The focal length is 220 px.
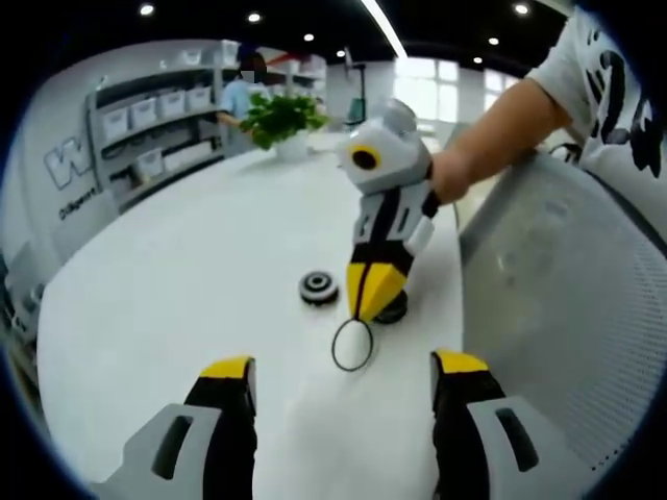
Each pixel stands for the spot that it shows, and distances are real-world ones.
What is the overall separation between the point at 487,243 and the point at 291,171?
619 mm

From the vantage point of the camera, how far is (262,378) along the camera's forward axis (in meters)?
0.163

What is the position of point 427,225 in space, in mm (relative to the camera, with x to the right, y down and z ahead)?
(72, -24, 168)

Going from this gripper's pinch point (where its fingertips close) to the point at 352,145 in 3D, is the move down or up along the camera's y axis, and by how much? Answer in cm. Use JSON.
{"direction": "up", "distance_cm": 15.3}

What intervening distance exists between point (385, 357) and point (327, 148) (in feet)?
3.569

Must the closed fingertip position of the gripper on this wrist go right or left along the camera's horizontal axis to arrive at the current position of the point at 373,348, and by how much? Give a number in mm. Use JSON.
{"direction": "right", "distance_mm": 28}

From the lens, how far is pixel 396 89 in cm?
363.3

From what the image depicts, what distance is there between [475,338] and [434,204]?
15.5cm

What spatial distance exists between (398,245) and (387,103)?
127mm

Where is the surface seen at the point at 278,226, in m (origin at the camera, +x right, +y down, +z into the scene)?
(-0.106, -0.050, 0.380)

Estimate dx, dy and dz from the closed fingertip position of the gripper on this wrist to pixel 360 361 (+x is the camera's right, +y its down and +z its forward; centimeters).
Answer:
(1.5, 3.5, 6.2)

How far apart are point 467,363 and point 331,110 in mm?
5204

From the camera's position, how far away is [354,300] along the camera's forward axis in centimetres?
17.5

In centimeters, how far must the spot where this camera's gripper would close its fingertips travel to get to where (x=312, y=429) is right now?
7.8

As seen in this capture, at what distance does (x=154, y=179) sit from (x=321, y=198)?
2.097m

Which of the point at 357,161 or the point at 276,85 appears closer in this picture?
the point at 357,161

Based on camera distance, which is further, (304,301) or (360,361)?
(304,301)

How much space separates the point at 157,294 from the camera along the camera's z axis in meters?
0.244

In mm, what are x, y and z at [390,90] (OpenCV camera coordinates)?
(1102, -3539, 3699)

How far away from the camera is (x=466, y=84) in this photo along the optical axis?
296.2cm

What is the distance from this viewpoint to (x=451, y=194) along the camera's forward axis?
0.222m

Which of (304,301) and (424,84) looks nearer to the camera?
(304,301)

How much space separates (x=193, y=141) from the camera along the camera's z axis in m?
2.067

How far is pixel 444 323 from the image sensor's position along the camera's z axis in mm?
202

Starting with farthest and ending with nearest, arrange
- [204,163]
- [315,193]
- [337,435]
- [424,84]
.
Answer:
[424,84]
[204,163]
[315,193]
[337,435]

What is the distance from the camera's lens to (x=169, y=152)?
1842mm

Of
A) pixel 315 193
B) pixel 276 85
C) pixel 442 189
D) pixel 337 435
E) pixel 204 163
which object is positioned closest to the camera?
pixel 337 435
